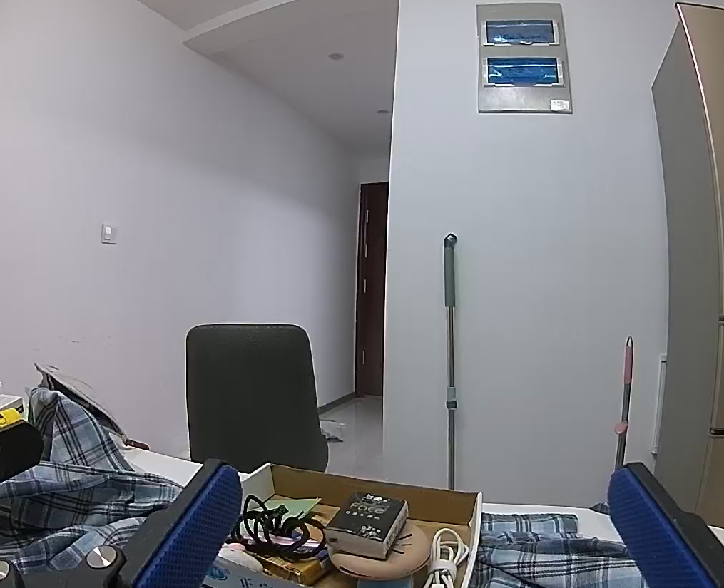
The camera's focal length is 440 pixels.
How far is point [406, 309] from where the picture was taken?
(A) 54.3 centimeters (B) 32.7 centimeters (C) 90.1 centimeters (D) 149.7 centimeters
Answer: (D)
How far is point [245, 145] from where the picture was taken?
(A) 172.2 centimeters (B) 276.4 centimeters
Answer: (B)
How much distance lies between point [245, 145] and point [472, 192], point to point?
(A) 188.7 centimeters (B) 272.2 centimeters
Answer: (A)
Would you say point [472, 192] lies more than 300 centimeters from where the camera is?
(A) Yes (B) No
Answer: (B)
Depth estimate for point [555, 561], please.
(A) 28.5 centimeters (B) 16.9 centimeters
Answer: (A)
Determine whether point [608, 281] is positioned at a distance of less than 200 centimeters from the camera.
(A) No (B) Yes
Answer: (B)
